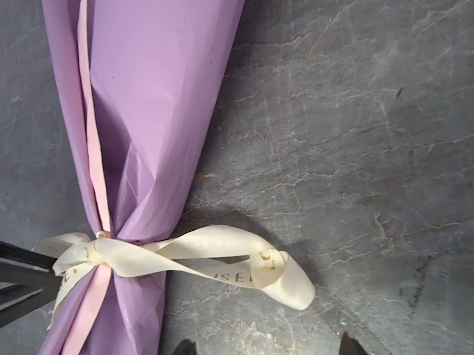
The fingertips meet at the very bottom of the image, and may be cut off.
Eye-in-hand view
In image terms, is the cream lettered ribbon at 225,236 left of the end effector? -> yep
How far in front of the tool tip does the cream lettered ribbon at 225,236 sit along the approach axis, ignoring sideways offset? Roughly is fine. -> For the fingertips to be even with the cream lettered ribbon at 225,236, the arm must advance 0.09 meters.
